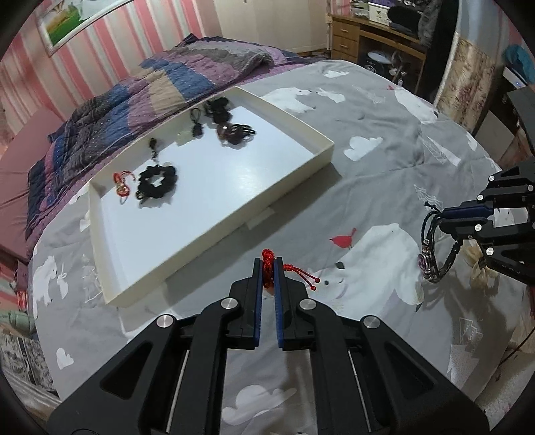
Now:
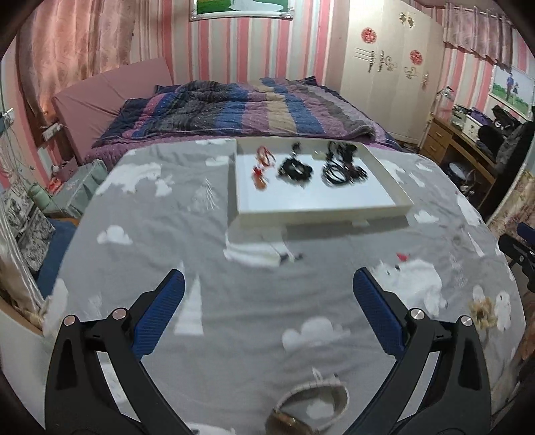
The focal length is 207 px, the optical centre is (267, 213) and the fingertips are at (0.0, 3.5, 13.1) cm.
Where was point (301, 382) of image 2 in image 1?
out of view
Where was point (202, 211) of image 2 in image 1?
[94, 299]
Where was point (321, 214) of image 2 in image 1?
[198, 244]
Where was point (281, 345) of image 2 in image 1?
[225, 423]
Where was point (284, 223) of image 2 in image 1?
[162, 279]
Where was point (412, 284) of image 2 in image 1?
[371, 279]
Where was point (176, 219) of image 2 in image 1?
[83, 320]
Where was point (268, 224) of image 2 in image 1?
[146, 291]
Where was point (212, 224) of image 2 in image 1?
[106, 311]
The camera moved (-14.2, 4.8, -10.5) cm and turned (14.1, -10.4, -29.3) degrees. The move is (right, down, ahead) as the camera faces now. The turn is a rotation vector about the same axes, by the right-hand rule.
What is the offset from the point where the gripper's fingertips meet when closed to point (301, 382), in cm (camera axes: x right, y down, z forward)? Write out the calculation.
In image 1: out of view, so can't triangulate
Estimated depth ≈ 16.1 cm
Right of the camera ≈ 3.6 cm
Down from the camera ≈ 17.7 cm
From the fingertips = (right, down, depth) - fingertips = (3.6, 17.7, 16.1) - (0.0, 3.5, 13.1) = (3.6, 14.2, 3.0) cm
Between the fingers? no
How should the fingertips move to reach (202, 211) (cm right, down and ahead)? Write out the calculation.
In image 1: (94, 299)
Lens distortion: too large to triangulate
Estimated depth ≈ 32.2 cm
Right of the camera ≈ -10.4 cm
Down from the camera ≈ -0.3 cm
From the fingertips = (right, down, depth) - fingertips = (-10.4, -0.3, 32.2) - (0.0, 3.5, 13.1) = (-10.4, -3.8, 19.1) cm
Between the fingers? no
